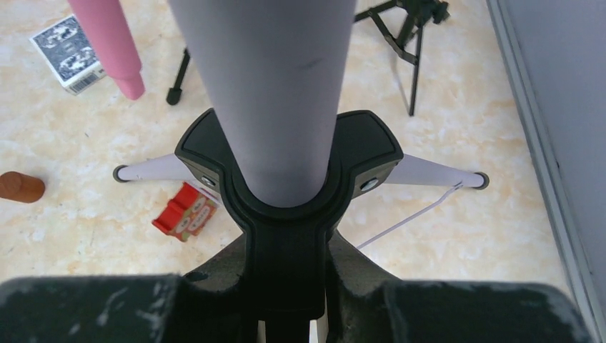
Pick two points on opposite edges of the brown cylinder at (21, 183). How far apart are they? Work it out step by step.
True size ≈ 2.9 cm
Edge pixels: (18, 200), (24, 174)
Apparent size = sqrt((24 - 18)^2 + (200 - 174)^2) = 27 px
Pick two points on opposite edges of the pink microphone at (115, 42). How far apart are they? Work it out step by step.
True size ≈ 3.3 cm
Edge pixels: (95, 53), (131, 34)
Apparent size = sqrt((131 - 95)^2 + (53 - 34)^2) = 41 px
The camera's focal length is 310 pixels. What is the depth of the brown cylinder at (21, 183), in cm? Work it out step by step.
Distance from the camera = focal length * true size / apparent size = 310 * 2.9 / 27 = 33.3 cm
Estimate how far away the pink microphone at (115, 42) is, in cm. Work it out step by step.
Distance from the camera = focal length * true size / apparent size = 310 * 3.3 / 41 = 25.0 cm
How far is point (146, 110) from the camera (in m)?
0.374
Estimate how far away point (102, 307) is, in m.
0.031
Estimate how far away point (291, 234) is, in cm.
9.2
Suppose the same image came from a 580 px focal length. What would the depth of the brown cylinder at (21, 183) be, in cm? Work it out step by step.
Distance from the camera = focal length * true size / apparent size = 580 * 2.9 / 27 = 62.3 cm
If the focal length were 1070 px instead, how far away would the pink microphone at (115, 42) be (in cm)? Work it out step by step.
Distance from the camera = focal length * true size / apparent size = 1070 * 3.3 / 41 = 86.1 cm
